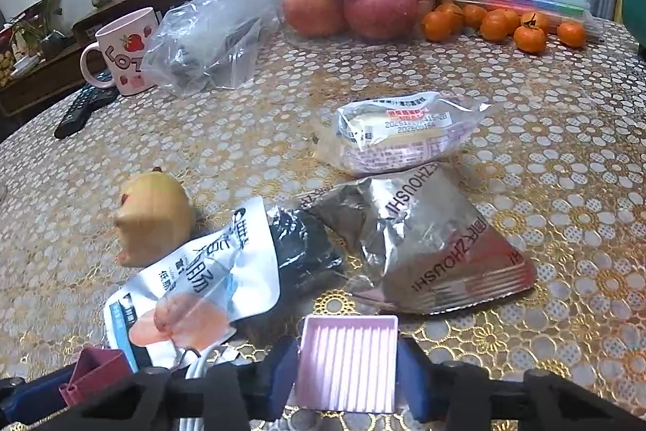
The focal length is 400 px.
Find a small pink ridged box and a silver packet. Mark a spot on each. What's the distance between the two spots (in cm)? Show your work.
Small pink ridged box: pixel (347, 355), depth: about 14.5 cm
Silver packet: pixel (430, 251), depth: about 16.7 cm
Difference in the image plane: about 5.2 cm
Depth difference = 16.7 - 14.5 = 2.2 cm
Total distance = sqrt(difference in the image plane^2 + depth difference^2) = sqrt(5.2^2 + 2.2^2) = 5.6 cm
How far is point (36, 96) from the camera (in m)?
1.576
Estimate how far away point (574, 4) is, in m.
0.352
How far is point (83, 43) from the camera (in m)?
1.399
